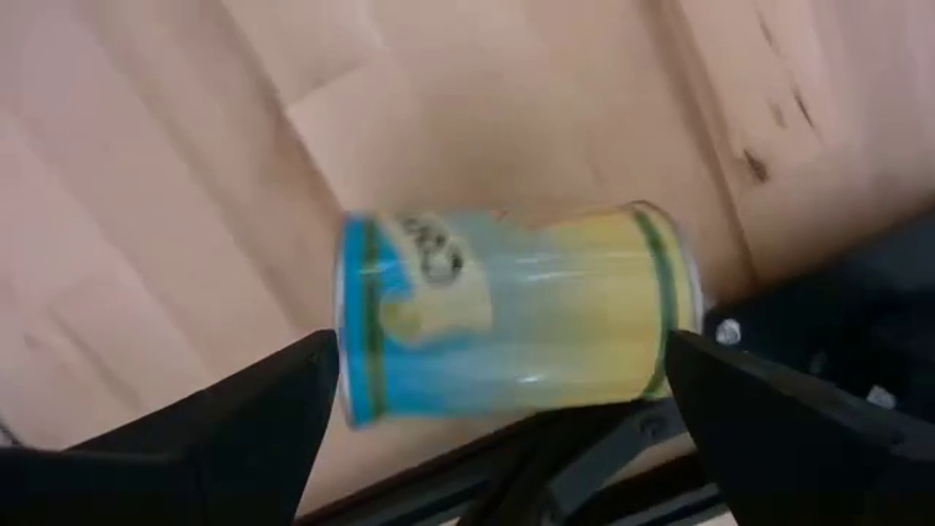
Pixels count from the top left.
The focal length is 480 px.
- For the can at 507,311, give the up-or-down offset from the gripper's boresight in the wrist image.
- Up: 0.5 cm.
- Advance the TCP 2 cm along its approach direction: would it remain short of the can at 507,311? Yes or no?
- No.
